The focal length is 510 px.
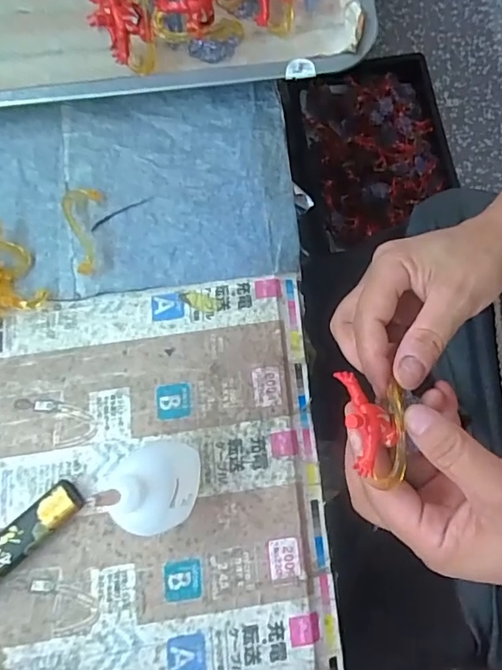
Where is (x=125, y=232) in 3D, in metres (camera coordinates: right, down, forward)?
(-0.074, -0.070, 0.346)

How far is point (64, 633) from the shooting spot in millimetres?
305

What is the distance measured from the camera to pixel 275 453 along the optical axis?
0.996 feet

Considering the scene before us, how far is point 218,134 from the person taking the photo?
0.347m

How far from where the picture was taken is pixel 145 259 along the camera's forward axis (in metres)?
0.340

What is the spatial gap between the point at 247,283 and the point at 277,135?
109mm

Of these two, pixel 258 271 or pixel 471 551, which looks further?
pixel 258 271

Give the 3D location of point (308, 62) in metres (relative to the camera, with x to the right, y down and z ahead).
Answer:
(0.042, -0.183, 0.322)

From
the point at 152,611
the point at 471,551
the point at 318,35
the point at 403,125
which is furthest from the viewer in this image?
the point at 403,125

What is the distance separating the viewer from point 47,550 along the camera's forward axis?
1.034ft

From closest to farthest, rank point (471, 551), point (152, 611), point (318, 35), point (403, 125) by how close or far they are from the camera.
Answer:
point (471, 551) < point (152, 611) < point (318, 35) < point (403, 125)

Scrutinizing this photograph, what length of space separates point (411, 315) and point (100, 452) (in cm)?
20.4

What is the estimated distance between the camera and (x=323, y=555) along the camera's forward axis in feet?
0.971

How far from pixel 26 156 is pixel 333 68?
0.702ft

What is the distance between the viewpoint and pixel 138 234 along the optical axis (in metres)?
0.344

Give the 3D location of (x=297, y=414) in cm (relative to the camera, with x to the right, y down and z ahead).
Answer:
(3.3, 4.5, 30.9)

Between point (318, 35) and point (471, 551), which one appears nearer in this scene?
point (471, 551)

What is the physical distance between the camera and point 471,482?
22.5cm

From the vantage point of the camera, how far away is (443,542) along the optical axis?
0.238 meters

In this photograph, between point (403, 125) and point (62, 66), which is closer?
point (62, 66)

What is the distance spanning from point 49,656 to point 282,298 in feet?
0.744

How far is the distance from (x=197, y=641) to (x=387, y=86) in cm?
101.3

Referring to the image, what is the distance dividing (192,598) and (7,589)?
0.325ft
